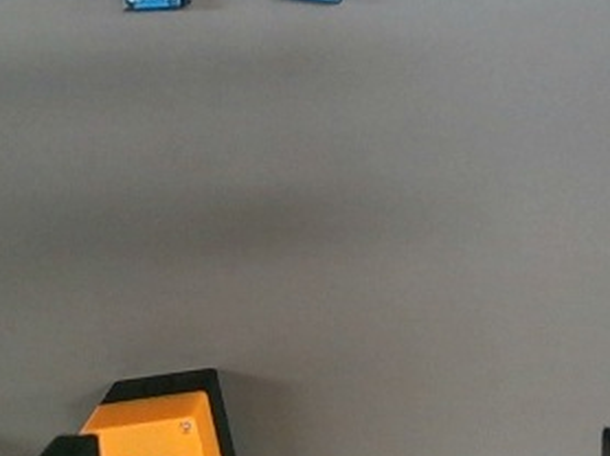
How far is the surface at [7, 23] from me, looking through this camera?
=> 53.0cm
i need the depth for the surface at [306, 288]
=> 56.3cm
So how far away from us is the surface at [132, 354] in this picture?
=> 59.2cm
Tell me if the surface at [244, 53] is beyond 120cm from the camera.
=> no
Distance, the surface at [371, 169] to the surface at [306, 288]?
=> 9.1cm
Range to the surface at [238, 178]?
=> 54.5cm
Distance of the surface at [371, 169] from the lens?
=> 53.3cm
